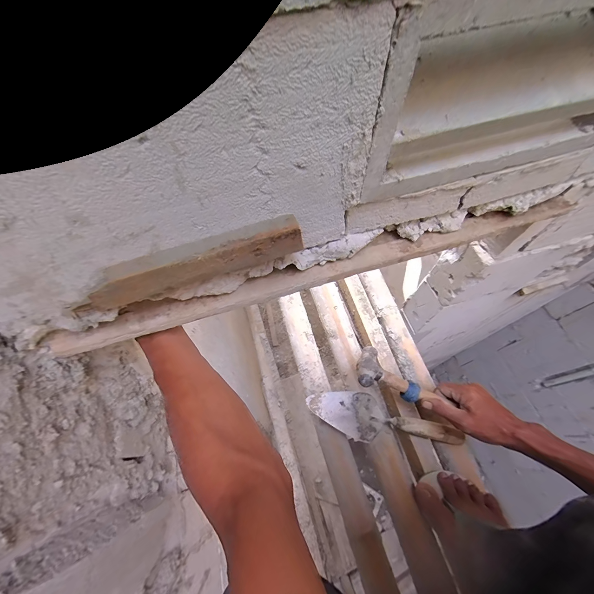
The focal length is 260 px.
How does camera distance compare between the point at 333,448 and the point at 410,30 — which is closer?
the point at 410,30

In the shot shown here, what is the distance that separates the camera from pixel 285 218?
257 mm

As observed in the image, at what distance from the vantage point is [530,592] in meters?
0.315

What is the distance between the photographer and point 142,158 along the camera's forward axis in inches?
7.14

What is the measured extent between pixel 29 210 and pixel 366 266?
0.327 metres

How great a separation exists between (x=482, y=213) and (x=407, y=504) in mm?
502

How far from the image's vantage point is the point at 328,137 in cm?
20.5

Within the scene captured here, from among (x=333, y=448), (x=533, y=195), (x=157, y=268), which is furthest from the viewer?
(x=333, y=448)

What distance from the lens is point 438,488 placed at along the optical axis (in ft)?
1.483

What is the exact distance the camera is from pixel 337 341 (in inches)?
23.02

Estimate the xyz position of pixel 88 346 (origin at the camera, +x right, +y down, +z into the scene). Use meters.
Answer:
(-0.249, 0.059, 0.313)

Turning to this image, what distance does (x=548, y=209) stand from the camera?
36.5 cm

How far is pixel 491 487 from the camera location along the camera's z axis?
1568mm

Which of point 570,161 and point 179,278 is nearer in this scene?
point 179,278

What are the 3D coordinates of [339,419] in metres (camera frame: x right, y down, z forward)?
(0.082, 0.235, 0.504)

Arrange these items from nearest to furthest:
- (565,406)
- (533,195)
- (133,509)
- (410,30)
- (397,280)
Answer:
(410,30), (533,195), (133,509), (565,406), (397,280)

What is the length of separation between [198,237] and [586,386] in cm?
145.0

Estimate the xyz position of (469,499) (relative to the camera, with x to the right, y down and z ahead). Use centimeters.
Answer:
(28.8, 33.9, 43.9)

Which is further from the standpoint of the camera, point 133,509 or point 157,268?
point 133,509

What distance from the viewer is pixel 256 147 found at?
7.73 inches

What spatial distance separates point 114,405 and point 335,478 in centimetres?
41.1

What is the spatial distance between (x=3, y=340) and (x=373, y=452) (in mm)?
573

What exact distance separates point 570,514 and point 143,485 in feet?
1.785
